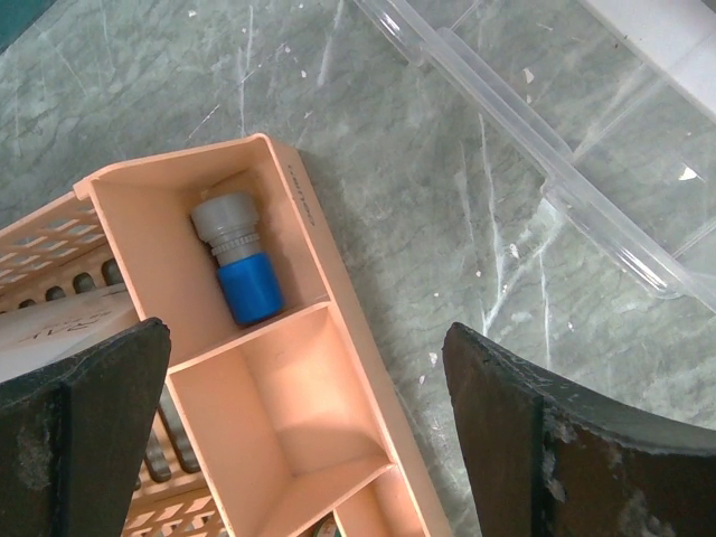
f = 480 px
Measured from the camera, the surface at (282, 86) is 255 mm away.
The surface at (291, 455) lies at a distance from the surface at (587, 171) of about 200 mm.
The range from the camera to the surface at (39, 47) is 281 mm.
